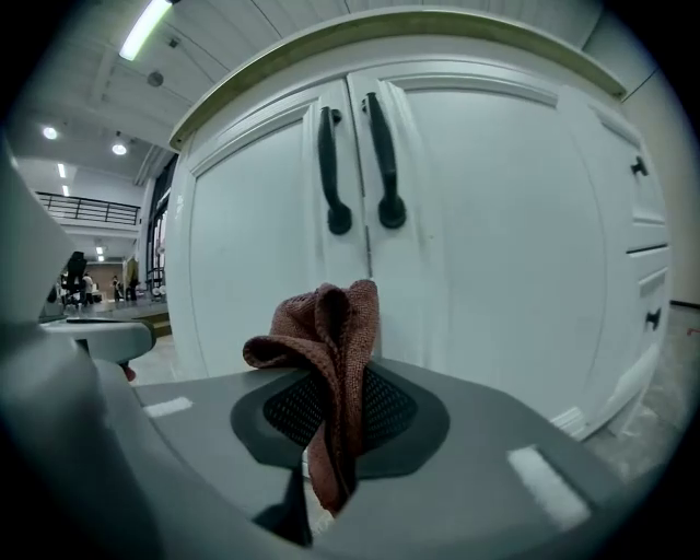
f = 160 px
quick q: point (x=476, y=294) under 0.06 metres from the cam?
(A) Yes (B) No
(B)
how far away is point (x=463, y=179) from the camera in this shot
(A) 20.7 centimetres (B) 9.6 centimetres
(B)
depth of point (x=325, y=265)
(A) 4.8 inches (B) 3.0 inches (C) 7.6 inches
(A)
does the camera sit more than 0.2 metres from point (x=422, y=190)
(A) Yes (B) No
(B)
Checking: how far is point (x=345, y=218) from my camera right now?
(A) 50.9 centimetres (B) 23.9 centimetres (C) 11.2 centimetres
(C)
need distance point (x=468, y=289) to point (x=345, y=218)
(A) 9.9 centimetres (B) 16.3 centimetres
(A)
